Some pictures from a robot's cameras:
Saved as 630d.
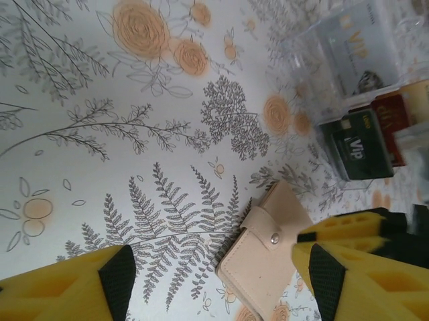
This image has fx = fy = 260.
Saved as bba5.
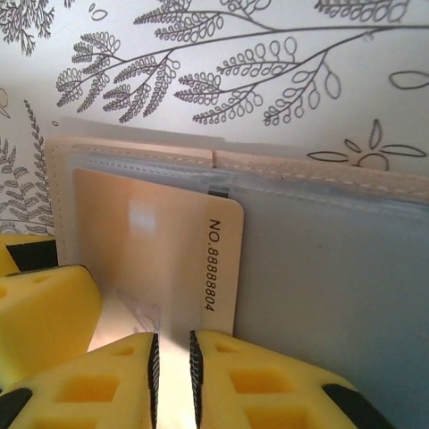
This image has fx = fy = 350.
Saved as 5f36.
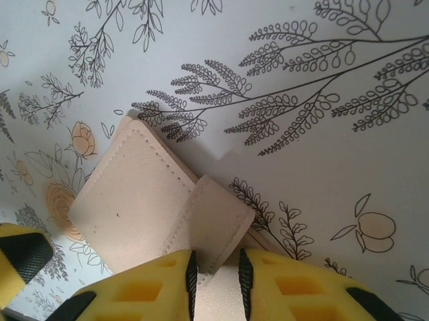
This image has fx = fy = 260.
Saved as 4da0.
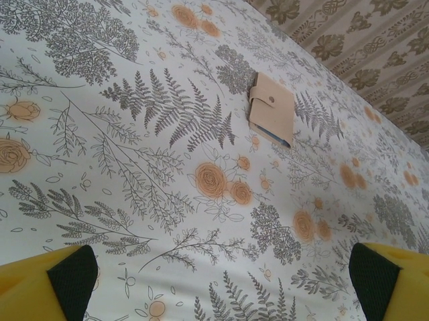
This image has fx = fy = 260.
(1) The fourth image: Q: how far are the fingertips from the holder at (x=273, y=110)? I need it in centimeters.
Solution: 31 cm
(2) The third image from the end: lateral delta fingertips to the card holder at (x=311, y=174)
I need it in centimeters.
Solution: 3 cm right
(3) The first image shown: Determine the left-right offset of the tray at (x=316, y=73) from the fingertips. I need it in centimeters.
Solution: 12 cm right
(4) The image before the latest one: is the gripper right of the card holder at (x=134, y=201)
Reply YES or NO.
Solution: YES
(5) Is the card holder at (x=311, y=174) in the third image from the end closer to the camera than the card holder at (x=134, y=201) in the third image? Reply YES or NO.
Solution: YES
